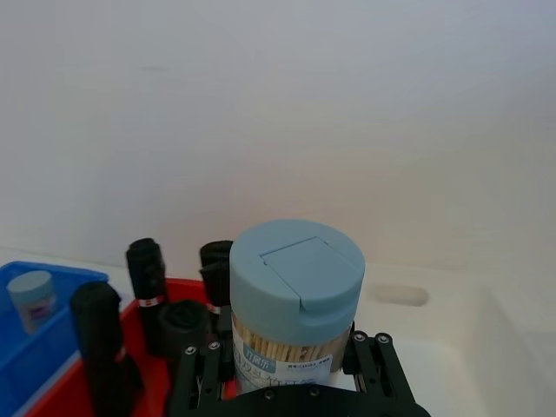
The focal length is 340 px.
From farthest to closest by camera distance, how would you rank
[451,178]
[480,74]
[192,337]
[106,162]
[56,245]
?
[56,245] → [106,162] → [451,178] → [480,74] → [192,337]

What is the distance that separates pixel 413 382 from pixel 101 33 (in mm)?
619

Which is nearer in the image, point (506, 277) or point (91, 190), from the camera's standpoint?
point (506, 277)

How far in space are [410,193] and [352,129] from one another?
11.6 cm

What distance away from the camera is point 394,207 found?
47.3 centimetres

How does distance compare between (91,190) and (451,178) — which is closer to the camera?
(451,178)

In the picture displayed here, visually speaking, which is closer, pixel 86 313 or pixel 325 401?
pixel 325 401

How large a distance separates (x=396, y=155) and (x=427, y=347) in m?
0.256

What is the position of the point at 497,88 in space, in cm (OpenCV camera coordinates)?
(25.3, -13.9, 38.9)

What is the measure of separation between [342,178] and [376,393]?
1.240ft

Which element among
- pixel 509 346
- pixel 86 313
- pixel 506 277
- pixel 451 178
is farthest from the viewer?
pixel 506 277

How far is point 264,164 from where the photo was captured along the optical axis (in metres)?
0.496

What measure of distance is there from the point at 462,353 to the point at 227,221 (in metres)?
0.374

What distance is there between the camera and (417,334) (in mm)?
457

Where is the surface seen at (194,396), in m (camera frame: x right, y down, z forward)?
(-0.030, 0.069, 0.125)

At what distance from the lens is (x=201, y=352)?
0.471 feet

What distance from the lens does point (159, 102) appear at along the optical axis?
499 mm

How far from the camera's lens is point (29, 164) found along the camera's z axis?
602mm

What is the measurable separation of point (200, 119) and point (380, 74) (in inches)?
9.95

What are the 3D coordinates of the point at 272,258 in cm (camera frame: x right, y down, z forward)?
(-0.1, 1.7, 11.6)

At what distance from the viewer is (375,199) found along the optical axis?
475 mm

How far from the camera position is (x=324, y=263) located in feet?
0.375

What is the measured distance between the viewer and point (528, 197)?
0.425m
